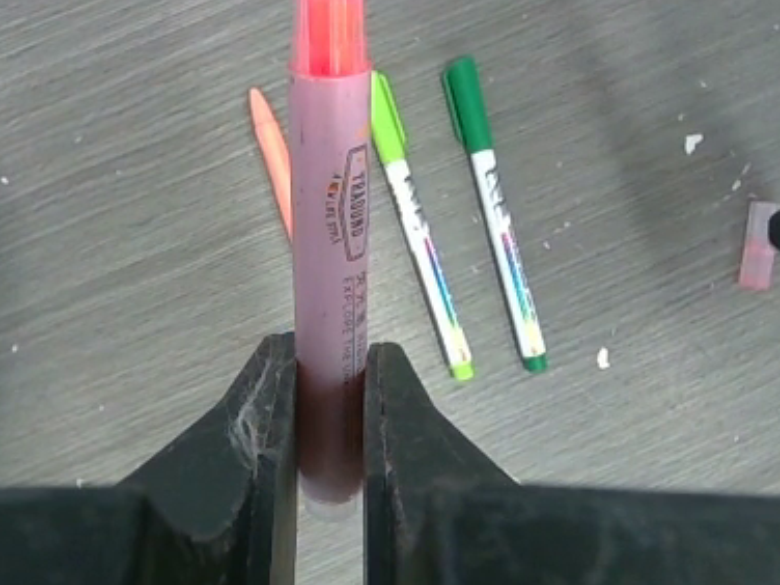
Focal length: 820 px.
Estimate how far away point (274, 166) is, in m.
0.35
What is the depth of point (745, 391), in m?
0.37
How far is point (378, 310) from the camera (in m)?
0.36
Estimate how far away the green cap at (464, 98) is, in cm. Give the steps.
True size ≈ 4.2 cm
Opposite edges: (456, 58), (475, 151)
Size in the image = √((475 − 456)² + (151 − 58)²) = 95 px
Distance = focal length × true size / size in the image = 820 × 4.2 / 95 = 36.3 cm
